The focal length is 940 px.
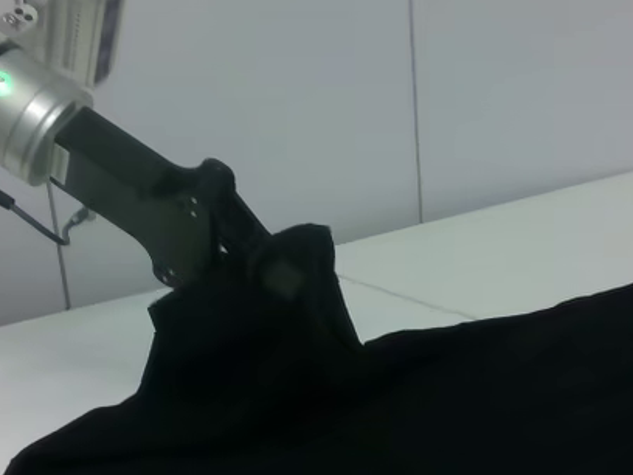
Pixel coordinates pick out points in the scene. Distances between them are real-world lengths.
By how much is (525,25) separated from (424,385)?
23.65 inches

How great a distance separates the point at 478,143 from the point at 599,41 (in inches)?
7.50

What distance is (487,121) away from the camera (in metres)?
1.05

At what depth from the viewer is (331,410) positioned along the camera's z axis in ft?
1.75

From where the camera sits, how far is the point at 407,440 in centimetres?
49.4

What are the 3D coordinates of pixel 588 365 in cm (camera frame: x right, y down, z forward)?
(16.5, 7.8, 58.3)

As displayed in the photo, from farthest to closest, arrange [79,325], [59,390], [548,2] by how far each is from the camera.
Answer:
[548,2]
[79,325]
[59,390]

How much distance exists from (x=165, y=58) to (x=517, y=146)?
0.42 meters

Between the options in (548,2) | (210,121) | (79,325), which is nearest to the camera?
(79,325)

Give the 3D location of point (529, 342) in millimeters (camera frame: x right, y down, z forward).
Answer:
(140, 69, 627)

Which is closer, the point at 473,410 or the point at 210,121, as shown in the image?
the point at 473,410

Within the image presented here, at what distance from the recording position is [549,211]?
3.283ft

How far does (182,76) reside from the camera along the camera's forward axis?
876 millimetres

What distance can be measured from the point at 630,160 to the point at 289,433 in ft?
2.55

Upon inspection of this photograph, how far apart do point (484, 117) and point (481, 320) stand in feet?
1.41

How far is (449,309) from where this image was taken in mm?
716

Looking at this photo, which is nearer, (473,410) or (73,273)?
(473,410)

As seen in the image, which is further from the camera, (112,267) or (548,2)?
(548,2)

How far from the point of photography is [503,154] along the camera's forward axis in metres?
1.07

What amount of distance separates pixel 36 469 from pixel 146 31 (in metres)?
0.48

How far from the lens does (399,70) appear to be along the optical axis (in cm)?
98.4

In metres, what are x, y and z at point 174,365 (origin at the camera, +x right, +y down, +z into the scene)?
(-0.077, 0.070, 0.508)

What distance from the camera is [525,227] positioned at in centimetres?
95.1
